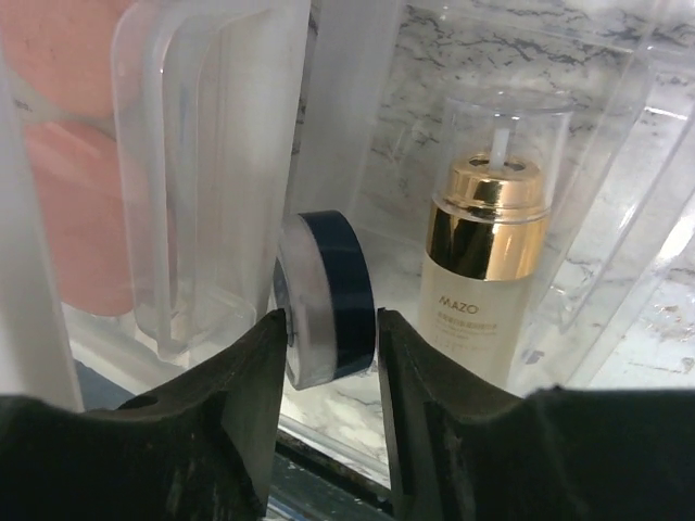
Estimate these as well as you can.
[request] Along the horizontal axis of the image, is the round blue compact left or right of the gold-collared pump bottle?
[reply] Left.
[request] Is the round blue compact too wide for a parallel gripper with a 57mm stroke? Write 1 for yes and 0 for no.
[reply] 0
